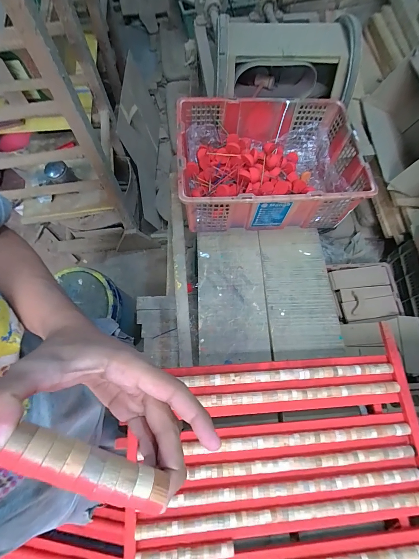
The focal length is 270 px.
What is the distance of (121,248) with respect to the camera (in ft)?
4.594

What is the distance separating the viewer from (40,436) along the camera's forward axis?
0.150m

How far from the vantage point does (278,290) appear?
28.86 inches

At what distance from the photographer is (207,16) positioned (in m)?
1.307

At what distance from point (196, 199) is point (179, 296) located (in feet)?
0.871

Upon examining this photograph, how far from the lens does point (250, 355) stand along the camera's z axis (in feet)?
2.185

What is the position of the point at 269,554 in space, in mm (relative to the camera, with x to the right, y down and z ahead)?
(107, 492, 490)

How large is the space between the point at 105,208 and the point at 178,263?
0.541 m

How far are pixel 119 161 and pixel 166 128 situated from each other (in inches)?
24.58

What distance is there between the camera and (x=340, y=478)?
524mm

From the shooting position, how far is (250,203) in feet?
2.116

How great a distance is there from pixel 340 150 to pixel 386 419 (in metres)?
0.708

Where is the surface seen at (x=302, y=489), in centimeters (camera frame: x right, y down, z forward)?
(17.4, 39.5, 51.5)

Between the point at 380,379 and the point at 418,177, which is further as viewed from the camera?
the point at 418,177

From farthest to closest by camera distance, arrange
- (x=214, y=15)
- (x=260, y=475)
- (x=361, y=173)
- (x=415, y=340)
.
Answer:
1. (x=214, y=15)
2. (x=415, y=340)
3. (x=361, y=173)
4. (x=260, y=475)

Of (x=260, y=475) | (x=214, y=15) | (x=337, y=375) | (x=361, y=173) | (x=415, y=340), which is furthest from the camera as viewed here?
(x=214, y=15)

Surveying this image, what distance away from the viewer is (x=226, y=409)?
0.570m

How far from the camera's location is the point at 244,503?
515 millimetres

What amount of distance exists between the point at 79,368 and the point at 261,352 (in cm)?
54.0

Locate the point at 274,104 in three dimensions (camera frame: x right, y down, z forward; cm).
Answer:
(18.9, -51.1, 79.8)

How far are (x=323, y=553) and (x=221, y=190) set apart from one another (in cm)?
78.0

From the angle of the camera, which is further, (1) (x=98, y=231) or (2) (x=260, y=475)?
(1) (x=98, y=231)
